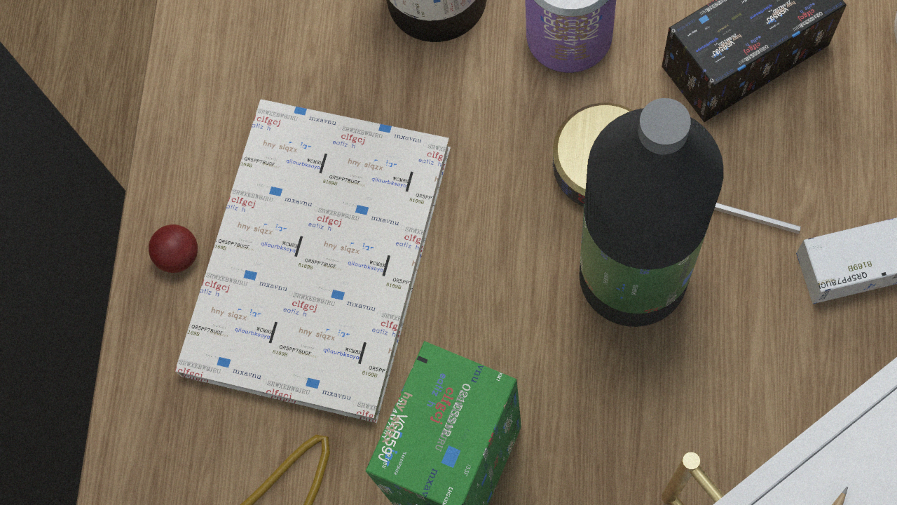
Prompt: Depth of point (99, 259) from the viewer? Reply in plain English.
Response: Its depth is about 1874 millimetres.

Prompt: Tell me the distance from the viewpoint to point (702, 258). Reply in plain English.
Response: Its depth is about 1101 millimetres.

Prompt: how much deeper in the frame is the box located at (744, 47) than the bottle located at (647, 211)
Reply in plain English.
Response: Roughly 222 millimetres.

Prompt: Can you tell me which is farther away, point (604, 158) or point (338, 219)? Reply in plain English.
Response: point (338, 219)

